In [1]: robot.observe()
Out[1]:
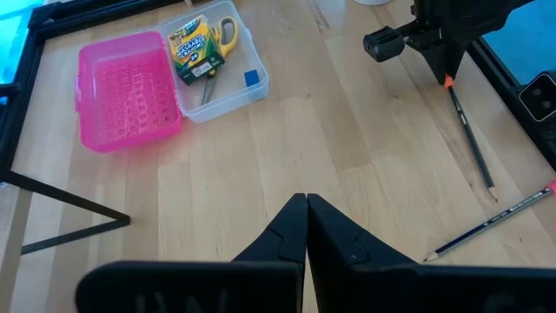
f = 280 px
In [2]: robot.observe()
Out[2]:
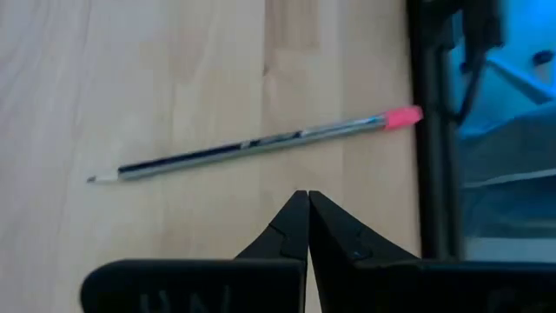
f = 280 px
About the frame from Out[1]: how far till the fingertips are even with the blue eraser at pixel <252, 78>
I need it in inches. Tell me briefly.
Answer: Around 13.9in to go.
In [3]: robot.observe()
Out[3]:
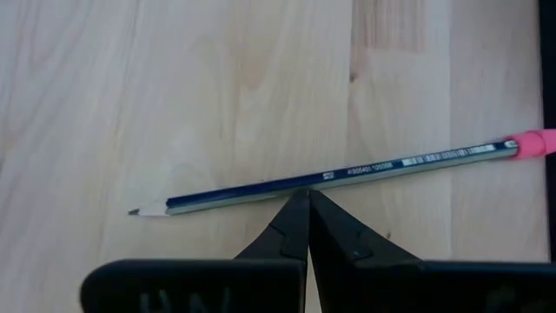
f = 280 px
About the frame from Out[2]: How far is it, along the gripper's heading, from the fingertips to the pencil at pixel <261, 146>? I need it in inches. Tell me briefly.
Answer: 2.0in ahead.
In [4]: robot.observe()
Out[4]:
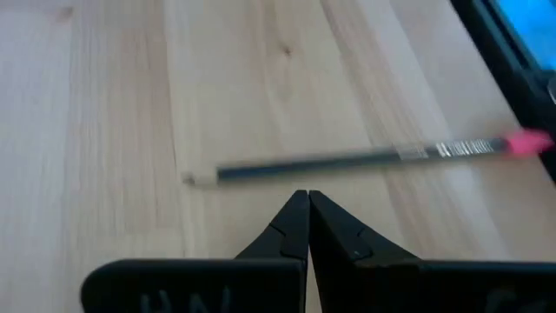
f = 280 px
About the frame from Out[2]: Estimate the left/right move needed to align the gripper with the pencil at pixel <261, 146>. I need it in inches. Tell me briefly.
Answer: 0.8in to the left, approximately.
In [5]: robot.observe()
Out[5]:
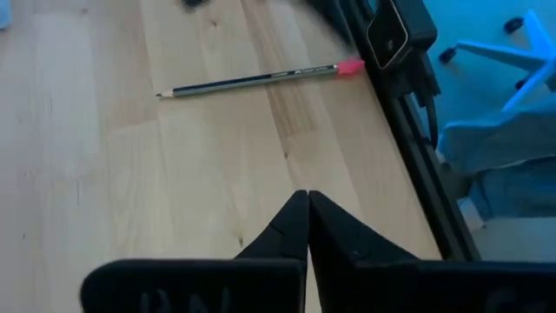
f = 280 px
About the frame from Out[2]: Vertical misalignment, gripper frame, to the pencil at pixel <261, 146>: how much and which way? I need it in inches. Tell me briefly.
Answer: 0.4in up in the tool frame.
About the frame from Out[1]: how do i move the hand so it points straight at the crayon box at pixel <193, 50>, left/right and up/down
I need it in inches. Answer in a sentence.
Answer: 5.8in to the left and 2.6in up should do it.
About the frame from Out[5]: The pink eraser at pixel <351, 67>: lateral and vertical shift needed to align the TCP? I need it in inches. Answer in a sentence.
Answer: Move the gripper 2.2in to the right and 1.8in up.
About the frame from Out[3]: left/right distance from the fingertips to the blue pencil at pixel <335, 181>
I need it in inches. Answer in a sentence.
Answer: I'd say 0.5in to the right.
